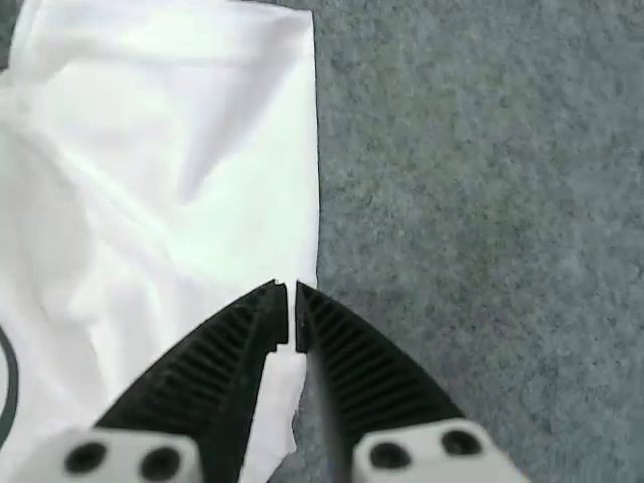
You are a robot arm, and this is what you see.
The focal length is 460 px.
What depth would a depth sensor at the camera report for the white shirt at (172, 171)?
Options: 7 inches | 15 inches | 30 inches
7 inches
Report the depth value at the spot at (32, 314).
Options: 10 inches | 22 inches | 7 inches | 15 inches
7 inches
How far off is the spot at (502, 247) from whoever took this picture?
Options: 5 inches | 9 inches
9 inches
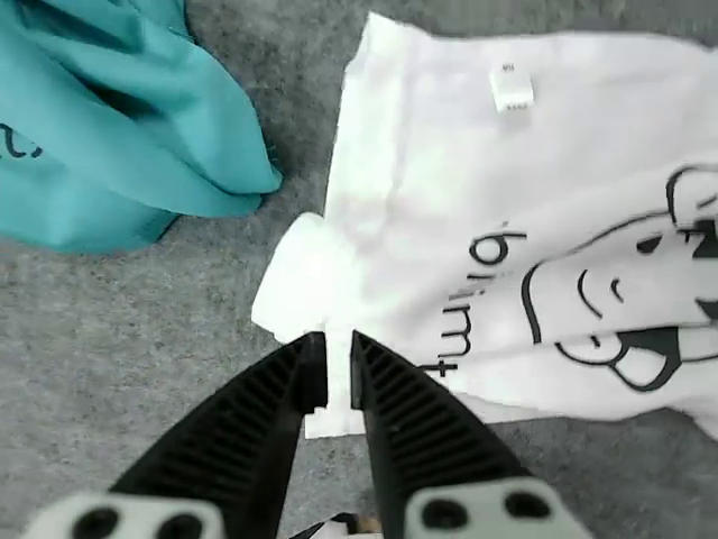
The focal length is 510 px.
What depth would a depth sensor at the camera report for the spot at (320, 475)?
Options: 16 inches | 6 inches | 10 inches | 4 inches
10 inches
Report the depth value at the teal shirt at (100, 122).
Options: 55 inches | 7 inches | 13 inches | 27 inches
7 inches
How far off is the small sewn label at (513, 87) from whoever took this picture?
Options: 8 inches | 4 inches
8 inches
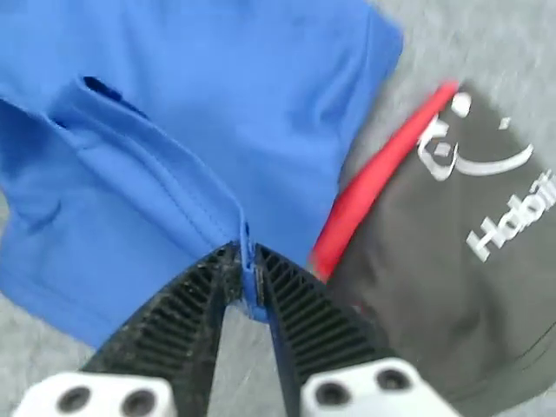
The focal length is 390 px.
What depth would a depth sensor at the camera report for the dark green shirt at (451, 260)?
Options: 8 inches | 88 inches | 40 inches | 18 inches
8 inches
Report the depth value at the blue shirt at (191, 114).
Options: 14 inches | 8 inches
8 inches
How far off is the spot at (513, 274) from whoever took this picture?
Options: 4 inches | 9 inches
9 inches
